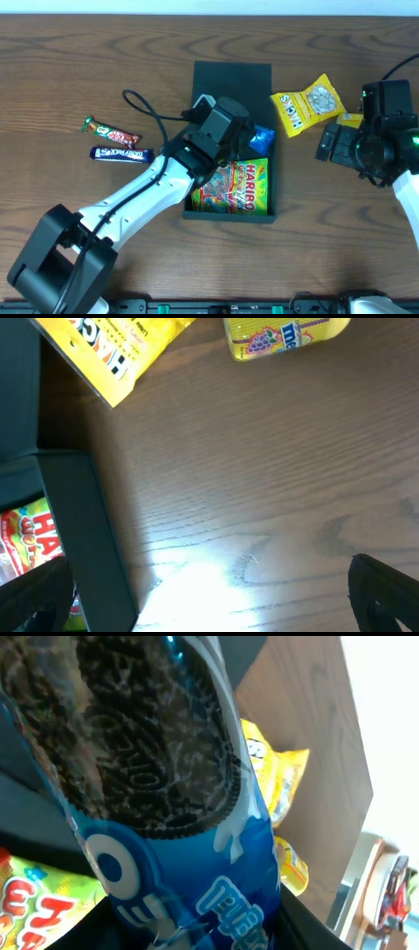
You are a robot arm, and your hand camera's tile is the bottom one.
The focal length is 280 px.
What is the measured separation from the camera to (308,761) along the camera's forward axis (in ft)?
1.423

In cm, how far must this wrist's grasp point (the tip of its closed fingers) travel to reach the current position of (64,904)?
11.3

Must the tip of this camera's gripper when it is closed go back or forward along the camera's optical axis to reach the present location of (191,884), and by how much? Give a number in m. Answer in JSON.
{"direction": "back", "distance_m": 0.035}

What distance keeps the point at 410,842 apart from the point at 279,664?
93.6cm

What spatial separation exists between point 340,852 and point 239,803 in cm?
70.2

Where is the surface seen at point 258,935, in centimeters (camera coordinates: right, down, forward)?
(1.2, 3.5, 7.0)

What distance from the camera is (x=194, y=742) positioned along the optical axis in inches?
2.20

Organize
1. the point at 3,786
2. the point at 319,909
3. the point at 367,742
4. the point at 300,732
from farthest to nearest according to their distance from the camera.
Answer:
the point at 319,909 > the point at 367,742 > the point at 300,732 > the point at 3,786

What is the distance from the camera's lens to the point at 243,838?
0.063 m

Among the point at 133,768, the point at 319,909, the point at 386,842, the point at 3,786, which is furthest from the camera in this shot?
the point at 386,842

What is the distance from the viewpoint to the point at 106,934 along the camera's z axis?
0.063 m

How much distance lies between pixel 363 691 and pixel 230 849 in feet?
1.800

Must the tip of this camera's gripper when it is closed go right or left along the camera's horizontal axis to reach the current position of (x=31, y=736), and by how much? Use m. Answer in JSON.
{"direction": "left", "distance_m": 0.030}

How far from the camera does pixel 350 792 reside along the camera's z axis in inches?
24.90

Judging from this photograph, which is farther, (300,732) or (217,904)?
(300,732)

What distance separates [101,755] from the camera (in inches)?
2.07

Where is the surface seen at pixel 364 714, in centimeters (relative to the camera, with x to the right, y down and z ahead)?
(29.7, -15.0, 55.3)

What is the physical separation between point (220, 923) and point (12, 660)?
0.219 ft

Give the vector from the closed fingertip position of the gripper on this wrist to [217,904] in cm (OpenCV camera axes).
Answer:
(0.6, -0.9, -3.2)

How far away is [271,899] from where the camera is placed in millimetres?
71

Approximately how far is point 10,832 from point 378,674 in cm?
53.3

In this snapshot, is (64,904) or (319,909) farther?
(319,909)

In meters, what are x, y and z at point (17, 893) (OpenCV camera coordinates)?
(-0.103, 0.054, 0.146)

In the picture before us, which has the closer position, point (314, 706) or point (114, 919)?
point (114, 919)

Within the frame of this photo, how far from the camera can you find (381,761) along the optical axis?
25.88 inches

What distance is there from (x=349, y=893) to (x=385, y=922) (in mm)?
225

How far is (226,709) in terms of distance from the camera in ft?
0.192
